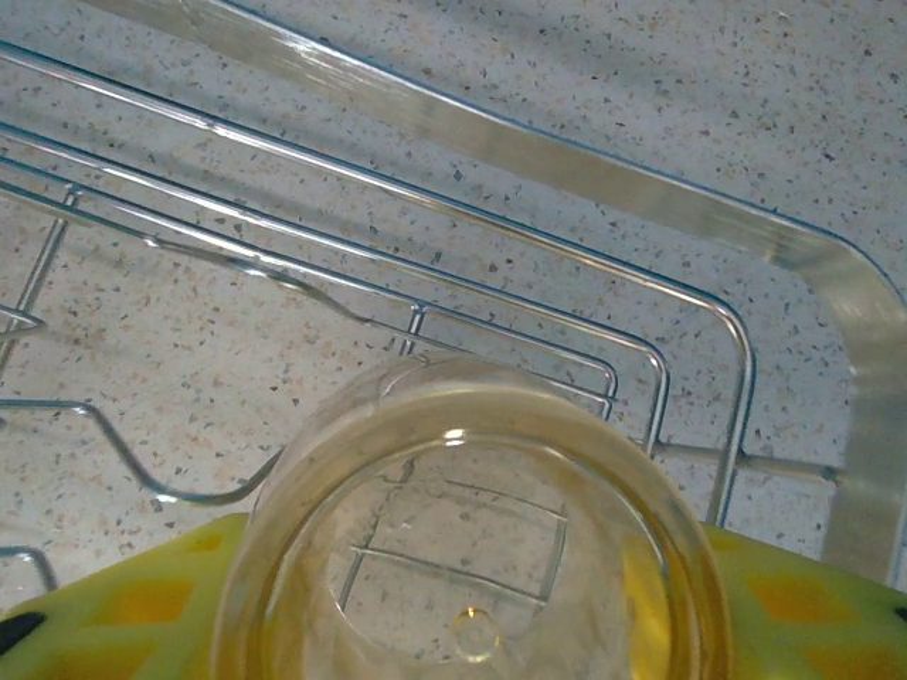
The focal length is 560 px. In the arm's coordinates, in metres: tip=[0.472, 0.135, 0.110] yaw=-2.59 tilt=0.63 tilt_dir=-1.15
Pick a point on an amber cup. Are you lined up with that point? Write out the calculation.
Amber cup: pixel (468, 524)
Where the gripper would land if lowered vertically: (435, 495)
Offset right in the picture ≈ 0.011 m
Offset up in the picture ≈ -0.009 m
Picture right, in the arm's axes = (cos(yaw), sin(yaw)) = (cos(-2.59), sin(-2.59)) = (-0.852, -0.524)
Picture up, in the arm's axes = (-sin(yaw), cos(yaw)) = (0.524, -0.852)
Move = offset right * picture right + offset up * picture up = 0.011 * (-0.852, -0.524) + (-0.009) * (0.524, -0.852) = (-0.014, 0.002) m
Goal = tip + move = (0.472, 0.135) + (-0.014, 0.002) = (0.458, 0.137) m
Distance to move = sqrt((-0.014)^2 + 0.002^2) = 0.014 m
Lined up (within 0.02 m)? 0.014 < 0.02, so yes
